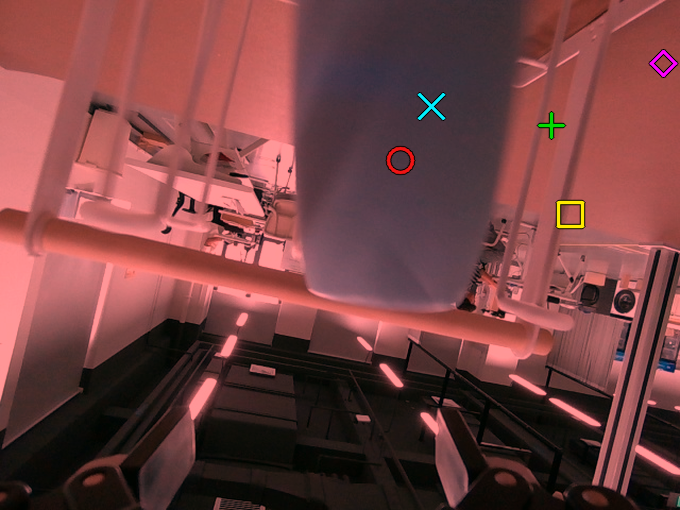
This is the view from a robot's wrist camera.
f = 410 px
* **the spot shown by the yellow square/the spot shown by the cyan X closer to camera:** spot shown by the cyan X
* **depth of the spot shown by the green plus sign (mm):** 331
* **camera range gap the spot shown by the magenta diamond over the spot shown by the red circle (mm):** 99
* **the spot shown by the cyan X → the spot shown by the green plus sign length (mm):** 254
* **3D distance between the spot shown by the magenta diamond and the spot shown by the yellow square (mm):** 438
